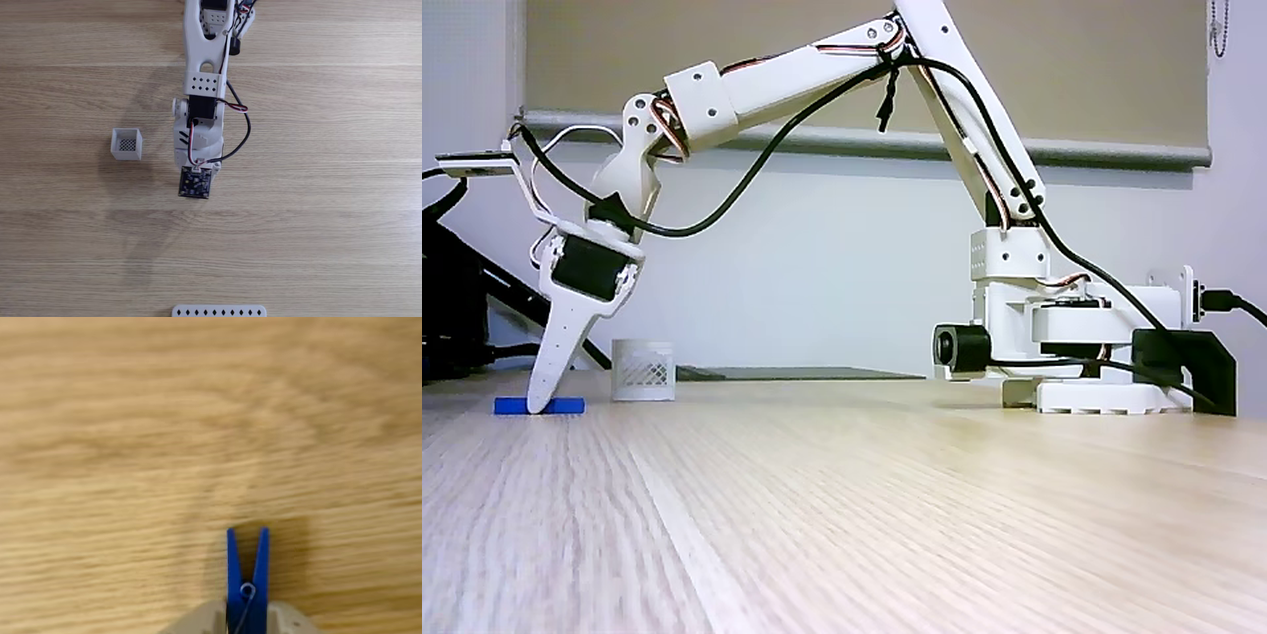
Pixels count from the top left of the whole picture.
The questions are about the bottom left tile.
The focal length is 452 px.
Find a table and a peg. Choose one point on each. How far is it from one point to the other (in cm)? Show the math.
Table: at (32, 497), depth: about 13.0 cm
Peg: at (247, 614), depth: about 12.5 cm
Gap in the image plane: about 7.2 cm
Depth gap = 13.0 - 12.5 = 0.5 cm
Total distance = sqrt(gap in the image plane^2 + depth gap^2) = sqrt(7.2^2 + 0.5^2) = 7.2 cm
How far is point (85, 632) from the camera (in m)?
0.136
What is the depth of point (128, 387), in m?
0.123
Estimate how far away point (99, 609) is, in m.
0.135
